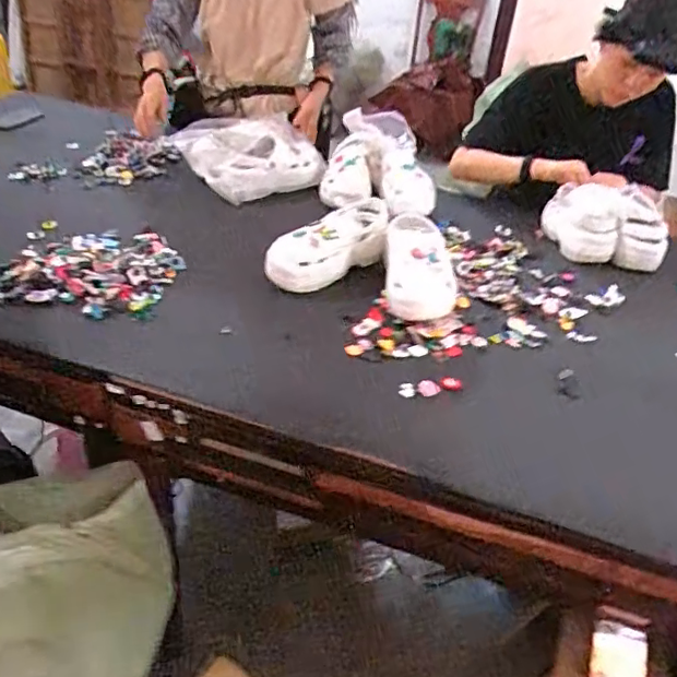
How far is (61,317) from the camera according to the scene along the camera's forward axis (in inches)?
41.39

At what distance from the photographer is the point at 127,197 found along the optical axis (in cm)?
154.5

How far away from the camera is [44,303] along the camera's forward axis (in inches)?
41.38

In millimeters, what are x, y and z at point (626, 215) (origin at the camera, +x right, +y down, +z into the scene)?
(572, -244, 1256)

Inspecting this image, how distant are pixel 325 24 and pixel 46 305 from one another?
1.068 metres

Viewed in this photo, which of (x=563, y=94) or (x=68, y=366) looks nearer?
(x=68, y=366)

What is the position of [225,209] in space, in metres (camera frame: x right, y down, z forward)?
(-0.275, -0.315, 1.537)

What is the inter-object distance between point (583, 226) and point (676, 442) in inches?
19.93

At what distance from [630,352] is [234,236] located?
96.5 centimetres

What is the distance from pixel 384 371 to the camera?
0.959 m

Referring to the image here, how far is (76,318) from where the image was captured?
1051mm

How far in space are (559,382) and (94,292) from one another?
2.496ft

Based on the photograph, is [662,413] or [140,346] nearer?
[662,413]

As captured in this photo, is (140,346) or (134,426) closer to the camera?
(134,426)

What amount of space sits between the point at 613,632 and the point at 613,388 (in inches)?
15.49

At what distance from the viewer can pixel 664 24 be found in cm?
120.4

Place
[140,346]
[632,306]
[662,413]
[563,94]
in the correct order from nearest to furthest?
[662,413] → [140,346] → [632,306] → [563,94]

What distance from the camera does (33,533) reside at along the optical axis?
2.191ft

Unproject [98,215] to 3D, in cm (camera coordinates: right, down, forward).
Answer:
(-59.7, -30.6, 157.3)

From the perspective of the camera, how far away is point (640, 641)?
0.953 metres

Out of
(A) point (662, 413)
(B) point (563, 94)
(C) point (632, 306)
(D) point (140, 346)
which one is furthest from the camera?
(B) point (563, 94)

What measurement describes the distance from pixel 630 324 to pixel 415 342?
387 millimetres

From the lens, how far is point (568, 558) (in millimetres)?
783
